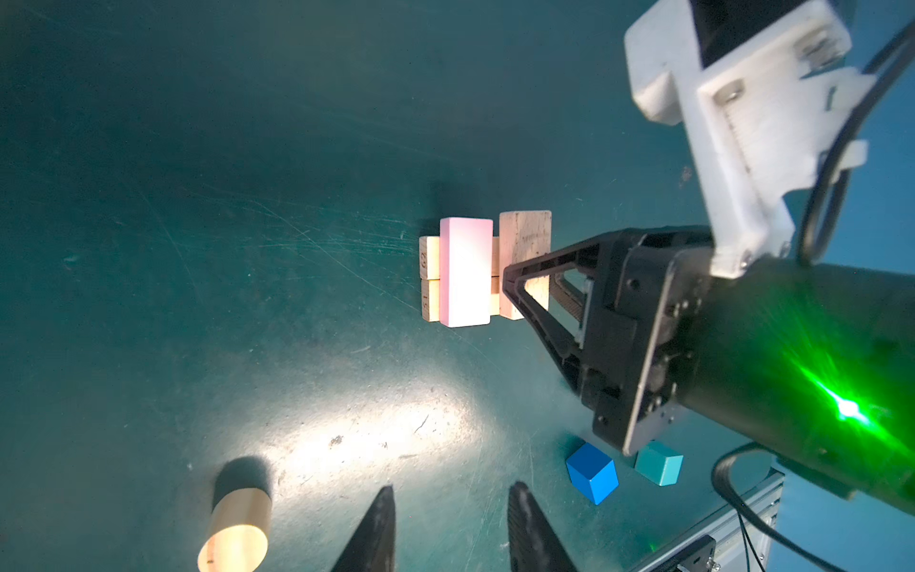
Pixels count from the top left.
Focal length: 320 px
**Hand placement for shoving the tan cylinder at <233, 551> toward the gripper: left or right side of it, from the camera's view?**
Left.

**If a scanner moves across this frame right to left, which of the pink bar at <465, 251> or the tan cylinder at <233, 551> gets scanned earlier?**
The pink bar.

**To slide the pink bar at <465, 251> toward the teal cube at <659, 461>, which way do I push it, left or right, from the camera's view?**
Right.

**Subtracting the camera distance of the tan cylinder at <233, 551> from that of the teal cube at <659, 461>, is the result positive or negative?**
Positive.

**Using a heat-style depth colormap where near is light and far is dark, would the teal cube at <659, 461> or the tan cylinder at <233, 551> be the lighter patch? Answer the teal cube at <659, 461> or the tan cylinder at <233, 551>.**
The tan cylinder.

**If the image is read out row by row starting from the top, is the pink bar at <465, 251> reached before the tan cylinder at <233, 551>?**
Yes.

